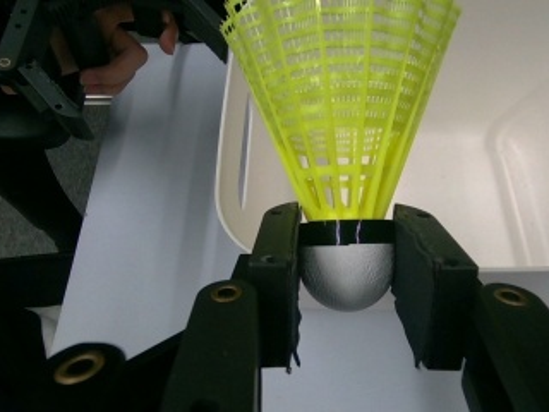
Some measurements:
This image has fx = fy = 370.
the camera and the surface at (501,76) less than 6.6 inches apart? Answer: nope
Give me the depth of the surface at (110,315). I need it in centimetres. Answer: roughly 31 centimetres
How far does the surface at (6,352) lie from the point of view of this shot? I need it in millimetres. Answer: roughly 370 millimetres
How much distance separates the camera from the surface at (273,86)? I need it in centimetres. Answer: roughly 8 centimetres
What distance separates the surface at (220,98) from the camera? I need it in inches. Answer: roughly 15 inches
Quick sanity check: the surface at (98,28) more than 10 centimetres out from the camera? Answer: yep
